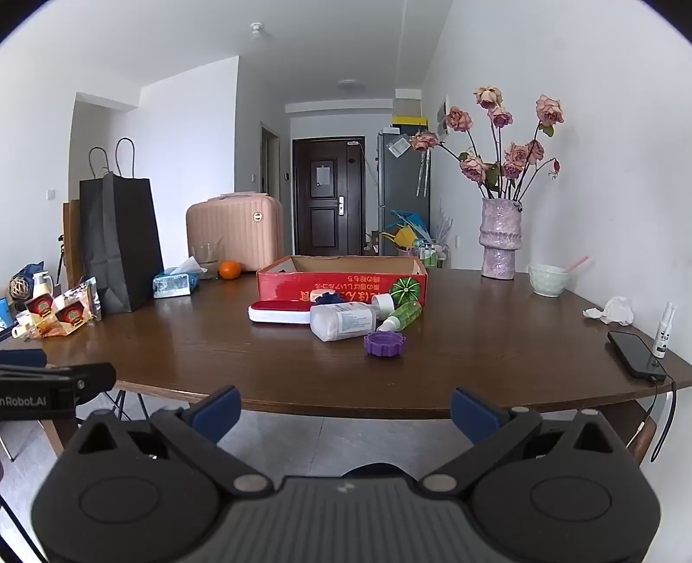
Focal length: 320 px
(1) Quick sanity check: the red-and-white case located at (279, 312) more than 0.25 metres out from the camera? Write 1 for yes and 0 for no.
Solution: 1
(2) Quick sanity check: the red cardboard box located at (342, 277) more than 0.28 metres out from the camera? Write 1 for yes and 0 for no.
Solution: 1
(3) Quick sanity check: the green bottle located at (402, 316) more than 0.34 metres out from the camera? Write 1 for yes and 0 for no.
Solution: 1
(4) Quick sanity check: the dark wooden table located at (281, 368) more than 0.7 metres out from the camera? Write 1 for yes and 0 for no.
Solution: 0
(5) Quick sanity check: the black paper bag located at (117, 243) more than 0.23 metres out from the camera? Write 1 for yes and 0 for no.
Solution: 1
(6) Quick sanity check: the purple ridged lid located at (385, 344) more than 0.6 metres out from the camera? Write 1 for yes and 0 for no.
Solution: 0
